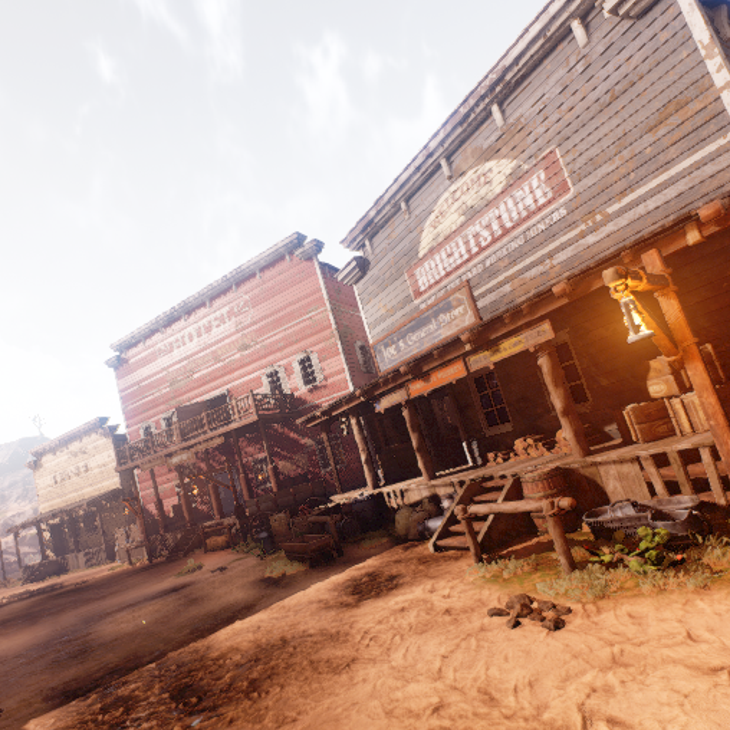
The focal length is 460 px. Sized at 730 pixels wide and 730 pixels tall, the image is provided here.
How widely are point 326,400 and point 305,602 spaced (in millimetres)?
14061

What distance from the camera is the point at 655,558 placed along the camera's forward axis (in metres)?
4.68

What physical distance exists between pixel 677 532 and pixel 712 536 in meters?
0.30

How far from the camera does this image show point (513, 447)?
34.4ft

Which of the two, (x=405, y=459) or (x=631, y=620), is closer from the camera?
(x=631, y=620)

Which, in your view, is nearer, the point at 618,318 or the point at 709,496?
the point at 709,496

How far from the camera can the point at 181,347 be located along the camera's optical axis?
2553 centimetres

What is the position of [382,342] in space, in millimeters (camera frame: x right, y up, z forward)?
(400, 516, 11492)

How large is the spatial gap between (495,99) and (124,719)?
12.3 meters

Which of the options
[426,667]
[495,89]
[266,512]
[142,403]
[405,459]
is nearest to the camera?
[426,667]

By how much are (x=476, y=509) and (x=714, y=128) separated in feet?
22.0

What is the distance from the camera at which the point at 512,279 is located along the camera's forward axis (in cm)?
1066

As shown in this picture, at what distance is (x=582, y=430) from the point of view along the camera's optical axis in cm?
789

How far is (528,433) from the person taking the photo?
10.8 meters

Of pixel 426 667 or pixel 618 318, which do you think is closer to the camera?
pixel 426 667

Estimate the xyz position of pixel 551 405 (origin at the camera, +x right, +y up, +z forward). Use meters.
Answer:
(3.94, -0.91, 10.16)

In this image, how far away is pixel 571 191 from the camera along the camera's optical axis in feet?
30.9

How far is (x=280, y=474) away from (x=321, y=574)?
44.6ft

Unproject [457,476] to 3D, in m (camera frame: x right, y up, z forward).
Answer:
(2.07, -2.56, 10.49)

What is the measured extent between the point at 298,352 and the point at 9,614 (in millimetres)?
14923

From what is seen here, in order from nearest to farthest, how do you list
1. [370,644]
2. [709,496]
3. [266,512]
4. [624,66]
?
1. [370,644]
2. [709,496]
3. [624,66]
4. [266,512]

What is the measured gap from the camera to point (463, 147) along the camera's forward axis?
11361 millimetres

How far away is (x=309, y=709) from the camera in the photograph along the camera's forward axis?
3.85m
